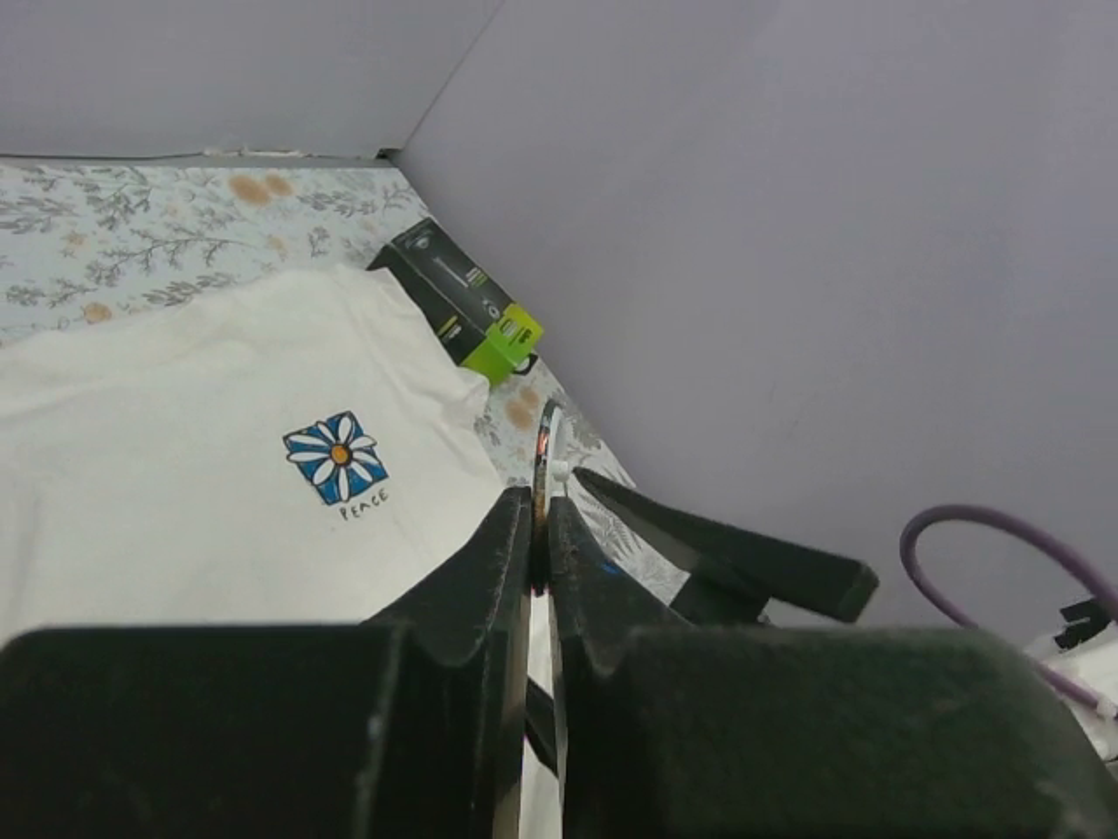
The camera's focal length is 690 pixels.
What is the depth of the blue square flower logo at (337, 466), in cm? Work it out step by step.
True span ≈ 6.9 cm
Edge pixels: (320, 422), (350, 497)
Span in the image = √((350 - 320)² + (497 - 422)²) = 81 px
Distance = focal length · true span / span in the image = 690 · 6.9 / 81 = 58.8 cm
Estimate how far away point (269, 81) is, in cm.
65.4
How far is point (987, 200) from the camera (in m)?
0.633
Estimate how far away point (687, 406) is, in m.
0.834
